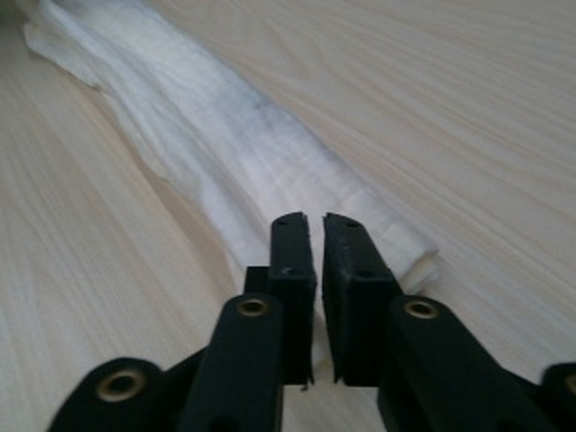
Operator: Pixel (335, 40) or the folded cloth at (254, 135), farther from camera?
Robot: Pixel (335, 40).
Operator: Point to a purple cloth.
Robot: No purple cloth in view, so I can't say.
